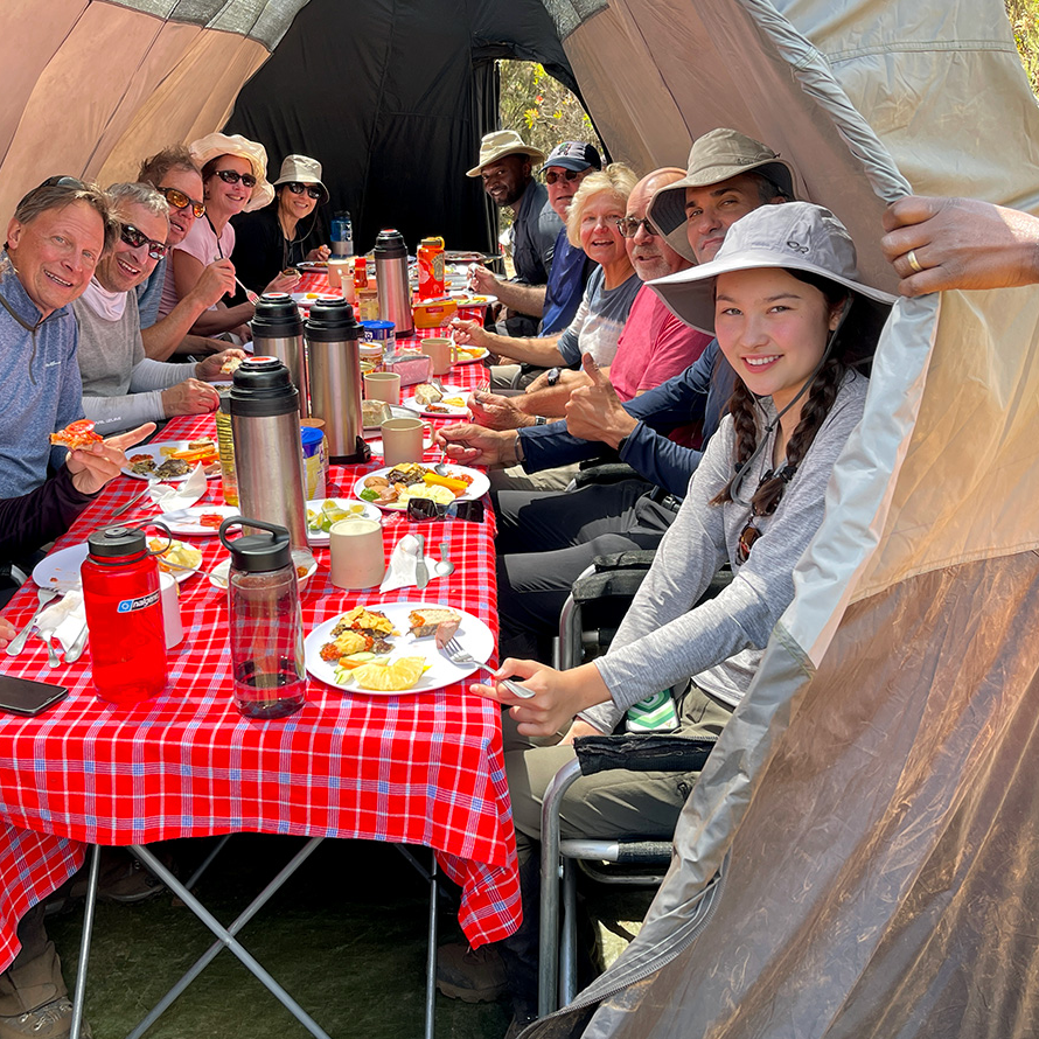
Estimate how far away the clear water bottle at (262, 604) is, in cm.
172.2
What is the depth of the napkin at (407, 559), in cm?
227.0
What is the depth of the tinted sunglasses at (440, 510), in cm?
259.6
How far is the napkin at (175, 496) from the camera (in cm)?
280.9
